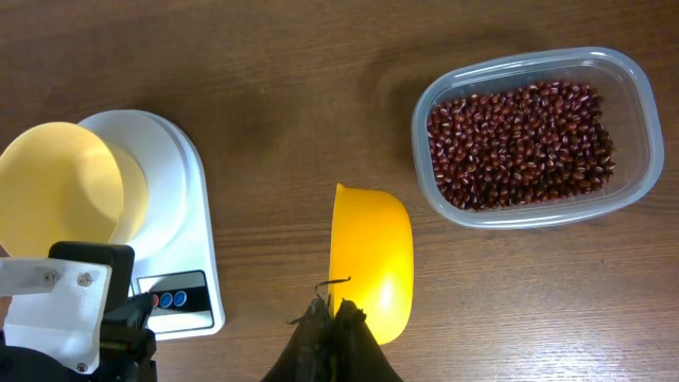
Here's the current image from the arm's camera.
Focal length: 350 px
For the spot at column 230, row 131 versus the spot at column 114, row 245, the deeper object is the spot at column 230, row 131.
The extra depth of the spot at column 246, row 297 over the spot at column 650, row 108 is 10 cm.
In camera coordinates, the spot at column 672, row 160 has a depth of 30 cm.
